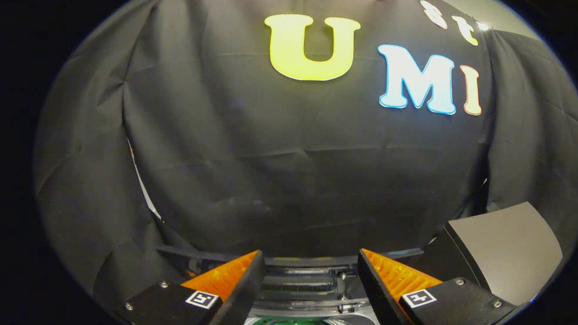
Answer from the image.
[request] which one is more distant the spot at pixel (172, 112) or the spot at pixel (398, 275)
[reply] the spot at pixel (172, 112)
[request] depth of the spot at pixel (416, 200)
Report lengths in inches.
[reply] 28.4 inches
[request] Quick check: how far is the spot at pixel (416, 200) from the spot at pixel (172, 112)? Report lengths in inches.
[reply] 40.5 inches
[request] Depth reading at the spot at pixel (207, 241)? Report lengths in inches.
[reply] 25.1 inches
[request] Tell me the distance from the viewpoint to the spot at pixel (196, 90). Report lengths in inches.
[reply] 19.7 inches
